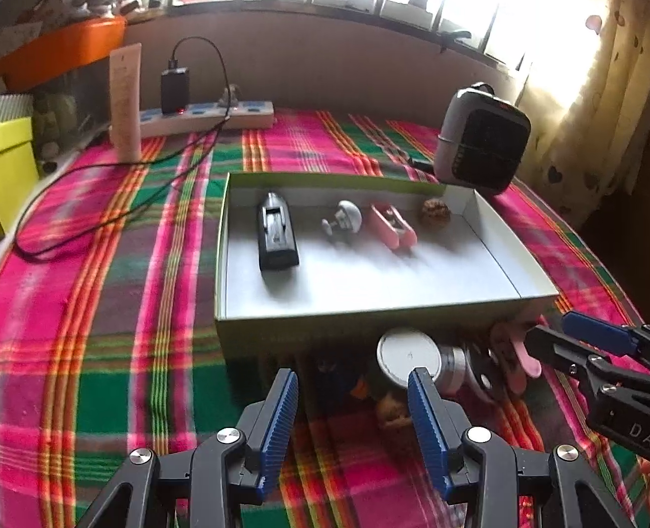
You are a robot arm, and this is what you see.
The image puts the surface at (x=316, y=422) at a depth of 5 in.
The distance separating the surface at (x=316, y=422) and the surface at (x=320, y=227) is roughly 6 in.
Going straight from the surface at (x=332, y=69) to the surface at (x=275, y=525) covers 27 in.
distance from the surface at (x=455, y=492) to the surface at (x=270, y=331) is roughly 4 in
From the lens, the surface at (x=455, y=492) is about 2 in away.
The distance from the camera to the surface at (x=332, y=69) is 21 in.
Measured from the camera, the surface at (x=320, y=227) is 10 in away.
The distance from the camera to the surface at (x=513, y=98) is 24 in.
